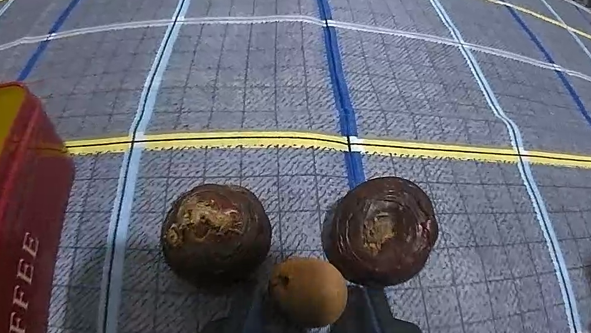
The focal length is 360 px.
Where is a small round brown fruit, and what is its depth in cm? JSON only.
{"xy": [378, 237], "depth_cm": 12.0}
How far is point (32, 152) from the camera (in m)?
0.106
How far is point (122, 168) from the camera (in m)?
0.149
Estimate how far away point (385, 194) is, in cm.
12.6
